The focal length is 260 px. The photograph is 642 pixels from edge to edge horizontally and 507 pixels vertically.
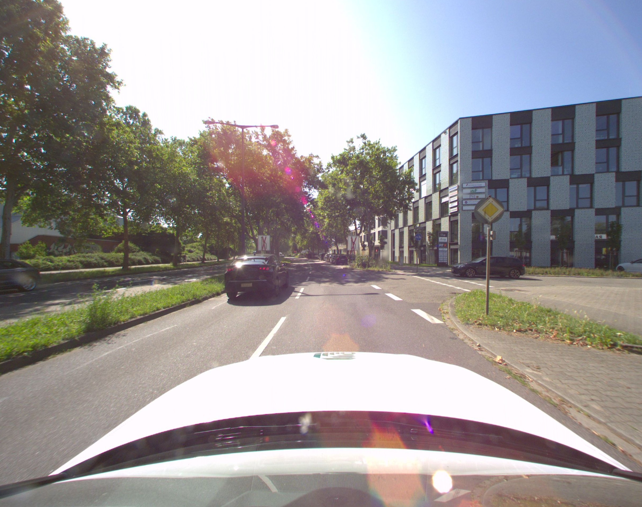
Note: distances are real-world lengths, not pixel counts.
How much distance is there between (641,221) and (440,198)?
19.8 metres

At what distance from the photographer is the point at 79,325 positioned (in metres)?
5.39

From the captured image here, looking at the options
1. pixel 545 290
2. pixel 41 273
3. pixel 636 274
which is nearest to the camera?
pixel 545 290

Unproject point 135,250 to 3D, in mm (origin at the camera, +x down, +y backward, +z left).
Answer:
(-437, -45094, 31372)

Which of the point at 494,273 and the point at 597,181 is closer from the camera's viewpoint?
the point at 494,273

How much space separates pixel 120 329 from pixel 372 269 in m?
20.4

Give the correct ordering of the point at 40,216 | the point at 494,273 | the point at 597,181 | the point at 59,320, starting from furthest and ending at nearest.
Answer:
the point at 597,181
the point at 40,216
the point at 494,273
the point at 59,320

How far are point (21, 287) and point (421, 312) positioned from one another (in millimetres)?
18030

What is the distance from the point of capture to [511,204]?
95.2 ft

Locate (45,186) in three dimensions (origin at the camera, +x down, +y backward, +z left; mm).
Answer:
(-4333, -17819, 18138)

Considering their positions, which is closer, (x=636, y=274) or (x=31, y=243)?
(x=636, y=274)

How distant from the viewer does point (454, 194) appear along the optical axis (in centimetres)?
3149

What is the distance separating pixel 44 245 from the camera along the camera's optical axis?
30.5 metres

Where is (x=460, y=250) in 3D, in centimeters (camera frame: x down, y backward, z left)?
(-32, -3056, -1690)

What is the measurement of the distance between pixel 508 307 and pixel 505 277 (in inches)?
495

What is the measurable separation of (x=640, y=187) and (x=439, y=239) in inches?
854

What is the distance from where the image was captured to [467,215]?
30.3 m

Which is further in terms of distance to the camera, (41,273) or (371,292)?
(41,273)

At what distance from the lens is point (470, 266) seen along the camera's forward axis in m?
16.6

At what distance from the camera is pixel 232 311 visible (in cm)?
749

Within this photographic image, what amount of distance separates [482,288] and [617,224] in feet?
82.7

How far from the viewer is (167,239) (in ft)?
165

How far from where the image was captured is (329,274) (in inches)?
767
